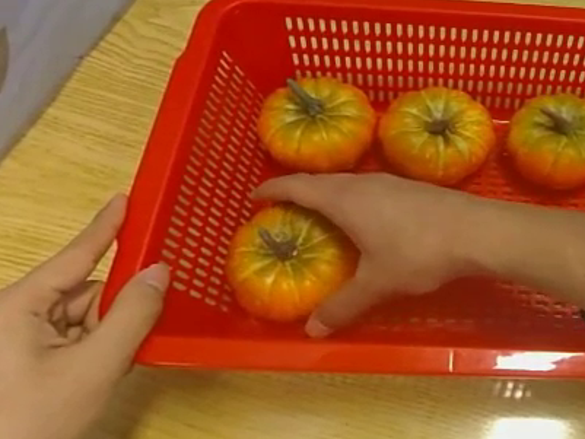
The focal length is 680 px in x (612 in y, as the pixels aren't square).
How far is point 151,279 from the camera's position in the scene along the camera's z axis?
380 millimetres

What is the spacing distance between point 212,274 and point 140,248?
0.209 feet

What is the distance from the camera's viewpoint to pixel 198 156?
435 millimetres

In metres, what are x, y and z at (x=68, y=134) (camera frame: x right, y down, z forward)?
(-0.156, -0.070, 0.563)

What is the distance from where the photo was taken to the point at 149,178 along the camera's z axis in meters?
0.409

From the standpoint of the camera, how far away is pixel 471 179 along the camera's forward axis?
481 millimetres

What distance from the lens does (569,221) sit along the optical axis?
0.309 metres

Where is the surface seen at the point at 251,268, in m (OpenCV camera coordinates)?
(-0.022, 0.031, 0.429)

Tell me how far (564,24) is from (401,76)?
124mm

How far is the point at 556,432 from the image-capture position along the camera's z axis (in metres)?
0.406

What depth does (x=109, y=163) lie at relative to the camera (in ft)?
1.801

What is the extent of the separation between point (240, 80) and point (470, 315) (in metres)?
0.231

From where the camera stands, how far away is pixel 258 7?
1.524 ft

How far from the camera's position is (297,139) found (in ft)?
1.529

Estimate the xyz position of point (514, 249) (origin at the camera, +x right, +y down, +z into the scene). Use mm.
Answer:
(104, 18, 320)
